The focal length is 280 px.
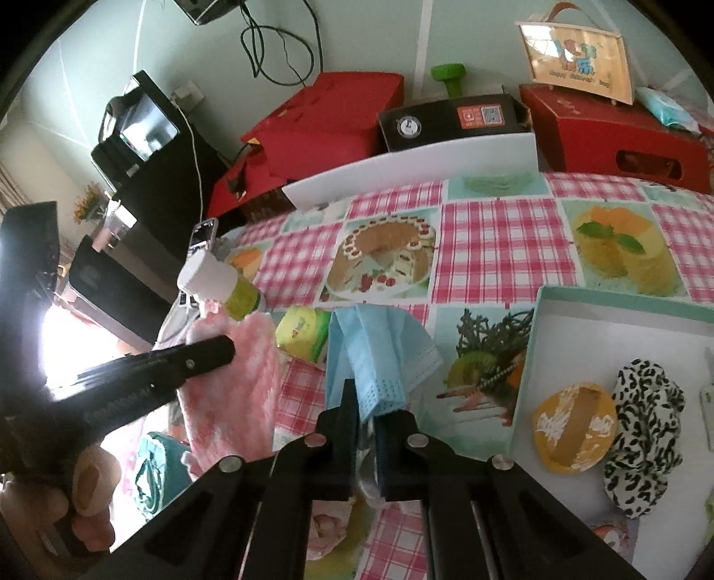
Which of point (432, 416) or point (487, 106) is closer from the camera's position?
point (432, 416)

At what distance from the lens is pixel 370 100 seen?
35.1 centimetres

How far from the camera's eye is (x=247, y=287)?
0.290 metres

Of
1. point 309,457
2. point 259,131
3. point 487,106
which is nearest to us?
point 309,457

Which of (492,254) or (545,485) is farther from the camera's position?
(492,254)

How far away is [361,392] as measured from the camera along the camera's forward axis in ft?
0.329

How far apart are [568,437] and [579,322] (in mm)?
84

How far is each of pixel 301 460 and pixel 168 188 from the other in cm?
75.5

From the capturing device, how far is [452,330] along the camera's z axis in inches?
7.74

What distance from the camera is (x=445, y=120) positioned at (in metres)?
0.271

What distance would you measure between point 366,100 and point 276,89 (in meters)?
0.349

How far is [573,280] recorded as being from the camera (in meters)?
0.166

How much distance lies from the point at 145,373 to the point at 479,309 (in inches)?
8.23

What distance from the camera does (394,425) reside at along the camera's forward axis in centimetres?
8.8

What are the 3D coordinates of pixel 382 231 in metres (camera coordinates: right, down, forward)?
(0.022, -0.090, 0.290)

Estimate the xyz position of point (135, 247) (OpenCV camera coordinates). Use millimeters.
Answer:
(-788, -235, 693)

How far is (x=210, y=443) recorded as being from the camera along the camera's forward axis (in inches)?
5.16
